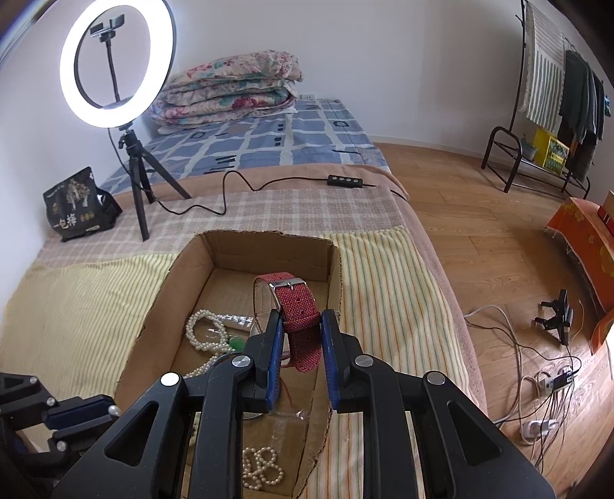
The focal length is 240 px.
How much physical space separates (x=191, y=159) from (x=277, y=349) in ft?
2.34

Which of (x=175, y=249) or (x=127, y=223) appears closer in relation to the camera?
(x=175, y=249)

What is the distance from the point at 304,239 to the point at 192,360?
0.18m

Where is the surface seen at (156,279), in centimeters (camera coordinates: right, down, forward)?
(-21.0, 3.5, 29.4)

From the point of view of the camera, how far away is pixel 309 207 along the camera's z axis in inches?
15.46

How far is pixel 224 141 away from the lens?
719mm

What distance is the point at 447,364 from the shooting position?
0.649 feet

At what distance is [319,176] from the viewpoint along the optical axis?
46.5cm

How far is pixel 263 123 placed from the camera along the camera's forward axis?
33.20 inches

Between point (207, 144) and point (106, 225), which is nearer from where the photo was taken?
point (106, 225)

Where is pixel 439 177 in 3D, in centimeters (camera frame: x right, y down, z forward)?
(77.9, -44.1, 112.7)

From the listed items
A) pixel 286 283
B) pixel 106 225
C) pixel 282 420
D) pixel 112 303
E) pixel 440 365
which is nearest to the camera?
pixel 286 283

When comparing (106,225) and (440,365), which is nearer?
(440,365)

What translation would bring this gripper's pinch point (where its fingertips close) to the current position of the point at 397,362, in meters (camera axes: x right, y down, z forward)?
(0.095, 0.072, 0.078)

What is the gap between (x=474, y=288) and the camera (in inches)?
24.92

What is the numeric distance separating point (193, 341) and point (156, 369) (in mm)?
53

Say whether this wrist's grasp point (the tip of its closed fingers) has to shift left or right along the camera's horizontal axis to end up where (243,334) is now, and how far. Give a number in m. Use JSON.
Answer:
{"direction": "left", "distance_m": 0.064}

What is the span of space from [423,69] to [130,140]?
64.31 inches

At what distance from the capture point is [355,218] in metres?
0.36

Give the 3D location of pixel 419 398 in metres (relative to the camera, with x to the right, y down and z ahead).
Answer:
(0.040, 0.049, 0.063)

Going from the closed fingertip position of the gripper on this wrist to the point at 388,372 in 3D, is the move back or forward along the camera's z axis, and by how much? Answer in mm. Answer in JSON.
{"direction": "back", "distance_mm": 58}

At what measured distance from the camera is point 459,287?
0.64 m

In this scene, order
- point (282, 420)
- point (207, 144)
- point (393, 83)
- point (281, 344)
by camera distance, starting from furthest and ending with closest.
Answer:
point (393, 83)
point (207, 144)
point (282, 420)
point (281, 344)

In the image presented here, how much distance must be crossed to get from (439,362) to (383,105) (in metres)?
1.57

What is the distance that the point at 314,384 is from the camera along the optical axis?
199mm

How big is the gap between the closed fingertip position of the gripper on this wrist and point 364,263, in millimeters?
187

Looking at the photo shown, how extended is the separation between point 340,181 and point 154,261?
36.0 centimetres
